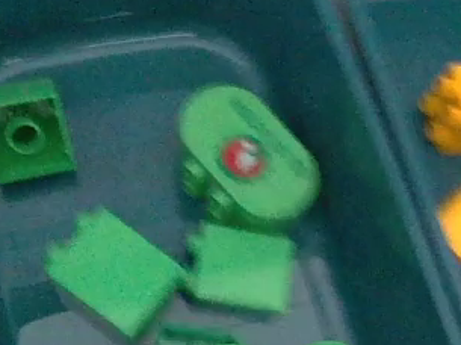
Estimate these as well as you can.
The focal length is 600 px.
[request] How far away from the viewer does the green brick located at [108, 265] sit in inches? A rough figure will do. Just the number.
[reply] 8
